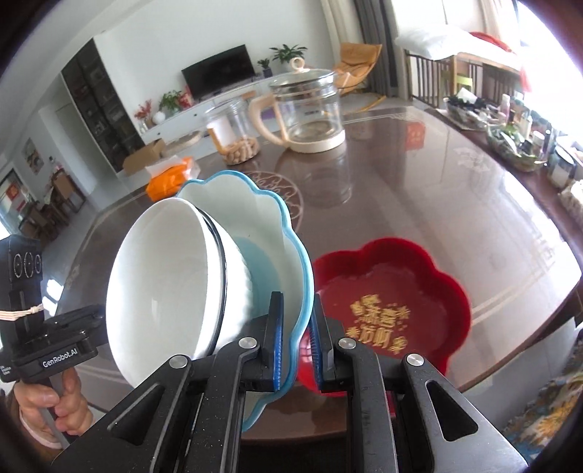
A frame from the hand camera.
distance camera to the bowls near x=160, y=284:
13.4 cm
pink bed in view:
no
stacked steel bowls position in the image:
not in this picture
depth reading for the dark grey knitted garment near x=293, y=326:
no dark grey knitted garment visible
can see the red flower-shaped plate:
yes
